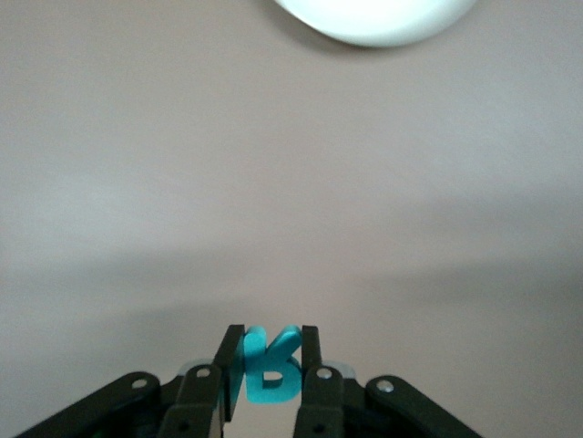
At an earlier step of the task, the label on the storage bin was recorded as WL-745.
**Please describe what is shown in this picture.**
A black two-fingered gripper holds a teal letter-shaped piece above a plain, light greyish surface, with part of a smooth, rounded white object visible at the top edge.

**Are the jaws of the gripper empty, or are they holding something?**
The jaws are holding something.

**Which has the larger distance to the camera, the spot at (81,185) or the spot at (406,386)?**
The spot at (81,185).

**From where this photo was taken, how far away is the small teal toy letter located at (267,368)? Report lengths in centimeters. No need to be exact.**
~15 centimetres.

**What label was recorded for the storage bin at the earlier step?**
The label recorded for the storage bin was WL-745.

